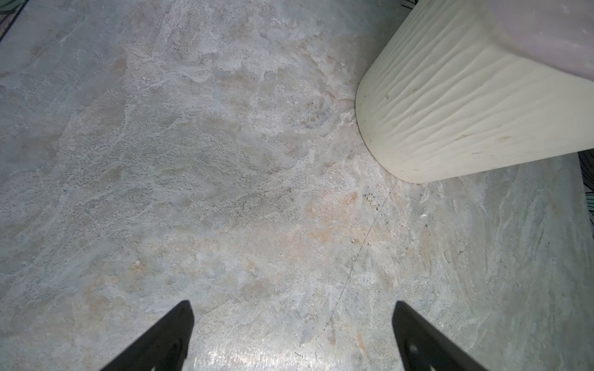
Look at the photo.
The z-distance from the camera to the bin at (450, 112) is 8.5in.
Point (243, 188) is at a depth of 10.5in.
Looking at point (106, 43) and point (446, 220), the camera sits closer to point (106, 43).
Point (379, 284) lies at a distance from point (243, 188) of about 9.1in.
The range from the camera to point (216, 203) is 9.9in.
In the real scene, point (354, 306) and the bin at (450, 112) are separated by 9.7in, point to point.
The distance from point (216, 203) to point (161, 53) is 7.7in.
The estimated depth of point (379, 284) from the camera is 11.8in.
